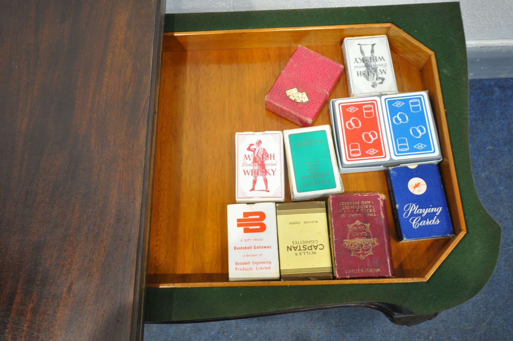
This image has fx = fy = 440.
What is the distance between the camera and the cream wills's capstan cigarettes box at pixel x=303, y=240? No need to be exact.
21 inches

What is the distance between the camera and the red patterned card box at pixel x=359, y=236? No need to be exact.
20 inches

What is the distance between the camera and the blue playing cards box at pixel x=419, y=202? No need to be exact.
21 inches

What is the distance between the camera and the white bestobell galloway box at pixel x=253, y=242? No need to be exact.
21 inches

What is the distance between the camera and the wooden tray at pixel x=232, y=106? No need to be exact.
23 inches

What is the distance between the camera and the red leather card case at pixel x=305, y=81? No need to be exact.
23 inches

